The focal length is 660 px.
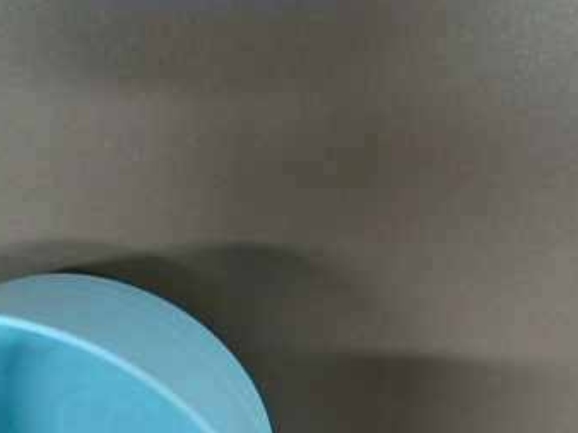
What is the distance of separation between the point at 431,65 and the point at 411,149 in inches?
0.71

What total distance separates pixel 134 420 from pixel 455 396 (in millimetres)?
89

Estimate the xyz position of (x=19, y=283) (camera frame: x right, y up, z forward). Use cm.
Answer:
(-6.3, -1.6, 15.7)

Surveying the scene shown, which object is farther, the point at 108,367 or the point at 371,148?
the point at 108,367

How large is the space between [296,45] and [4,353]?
0.380 ft

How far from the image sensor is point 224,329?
168mm

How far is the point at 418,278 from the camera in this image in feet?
0.508

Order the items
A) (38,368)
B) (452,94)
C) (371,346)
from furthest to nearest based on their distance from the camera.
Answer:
(38,368) → (371,346) → (452,94)

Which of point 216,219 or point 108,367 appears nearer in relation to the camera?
point 216,219

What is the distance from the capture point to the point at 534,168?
142 mm

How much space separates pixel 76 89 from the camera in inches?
5.98

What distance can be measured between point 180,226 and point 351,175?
0.043m

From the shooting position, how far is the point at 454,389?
163 millimetres

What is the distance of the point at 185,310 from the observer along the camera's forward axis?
168mm

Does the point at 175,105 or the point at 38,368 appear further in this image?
the point at 38,368

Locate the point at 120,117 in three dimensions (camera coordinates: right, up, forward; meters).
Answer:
(-0.038, 0.022, 0.153)

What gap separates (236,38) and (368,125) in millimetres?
34

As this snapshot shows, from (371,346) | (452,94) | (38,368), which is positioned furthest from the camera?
(38,368)

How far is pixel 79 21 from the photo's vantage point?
14.7 cm

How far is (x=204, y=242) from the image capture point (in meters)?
0.161

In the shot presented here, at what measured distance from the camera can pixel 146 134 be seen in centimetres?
15.3

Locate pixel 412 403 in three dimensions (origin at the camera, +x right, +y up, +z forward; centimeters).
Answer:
(3.2, -4.8, 16.6)

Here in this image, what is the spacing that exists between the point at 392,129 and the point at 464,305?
0.045m
